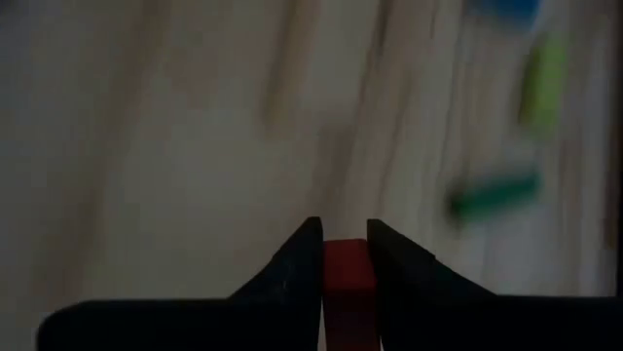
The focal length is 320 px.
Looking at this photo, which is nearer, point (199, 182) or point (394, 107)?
point (199, 182)

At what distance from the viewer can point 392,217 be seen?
0.688 feet

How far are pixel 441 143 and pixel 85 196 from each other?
0.224 meters

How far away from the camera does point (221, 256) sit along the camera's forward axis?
181 millimetres

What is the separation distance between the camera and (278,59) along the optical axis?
20.3 centimetres

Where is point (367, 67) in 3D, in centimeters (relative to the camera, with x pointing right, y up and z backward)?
(3.6, 7.5, -21.8)

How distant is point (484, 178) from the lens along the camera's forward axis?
9.10 inches

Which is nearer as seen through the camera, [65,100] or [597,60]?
[65,100]

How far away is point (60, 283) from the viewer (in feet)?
0.527

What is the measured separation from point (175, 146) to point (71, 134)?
0.053 metres

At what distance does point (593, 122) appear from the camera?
0.868 ft

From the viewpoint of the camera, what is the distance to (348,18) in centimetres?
21.9

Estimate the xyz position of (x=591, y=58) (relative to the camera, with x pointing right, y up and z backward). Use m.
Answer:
(0.241, 0.103, -0.273)

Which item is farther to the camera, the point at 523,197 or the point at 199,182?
the point at 523,197

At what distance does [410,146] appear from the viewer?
0.719 ft

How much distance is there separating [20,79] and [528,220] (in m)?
0.336

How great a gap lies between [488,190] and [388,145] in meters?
0.082

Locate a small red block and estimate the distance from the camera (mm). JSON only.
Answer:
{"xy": [347, 283], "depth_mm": 77}
